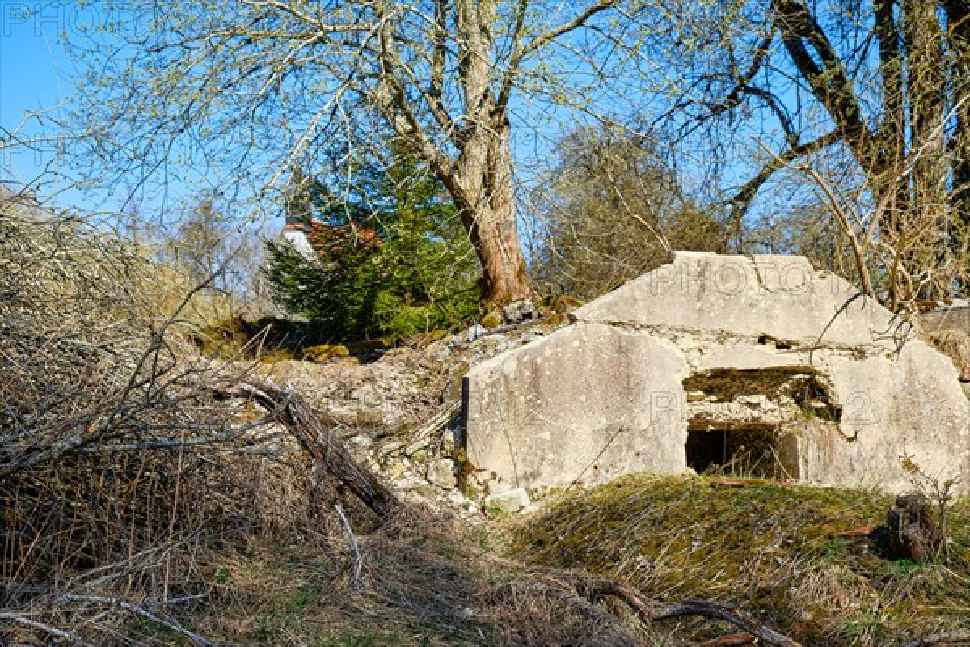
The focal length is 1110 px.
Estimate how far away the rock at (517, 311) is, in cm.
969.1
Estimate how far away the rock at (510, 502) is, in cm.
710.5
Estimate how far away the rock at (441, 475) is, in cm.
743.0
